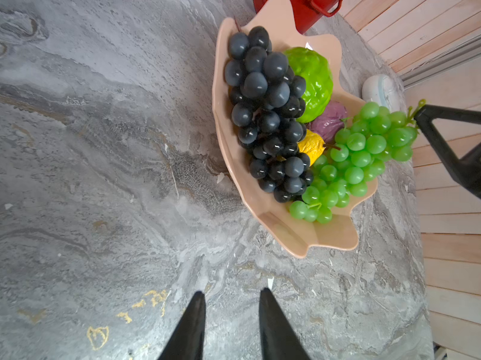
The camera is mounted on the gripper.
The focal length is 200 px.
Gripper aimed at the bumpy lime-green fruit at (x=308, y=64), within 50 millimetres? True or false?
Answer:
false
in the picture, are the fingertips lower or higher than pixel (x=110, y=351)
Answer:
higher
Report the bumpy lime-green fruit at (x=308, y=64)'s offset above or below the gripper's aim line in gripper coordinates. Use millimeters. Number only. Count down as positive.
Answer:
-99
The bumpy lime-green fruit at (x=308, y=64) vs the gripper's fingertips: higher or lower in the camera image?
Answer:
higher
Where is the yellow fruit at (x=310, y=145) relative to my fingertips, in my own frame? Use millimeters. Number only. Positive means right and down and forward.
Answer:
[89, -25, 154]
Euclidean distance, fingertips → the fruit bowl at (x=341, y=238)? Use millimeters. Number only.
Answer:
176
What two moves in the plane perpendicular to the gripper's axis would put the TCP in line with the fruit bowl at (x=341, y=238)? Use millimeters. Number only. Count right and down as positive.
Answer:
[122, 60]
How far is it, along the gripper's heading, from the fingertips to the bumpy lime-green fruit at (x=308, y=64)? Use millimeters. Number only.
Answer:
170
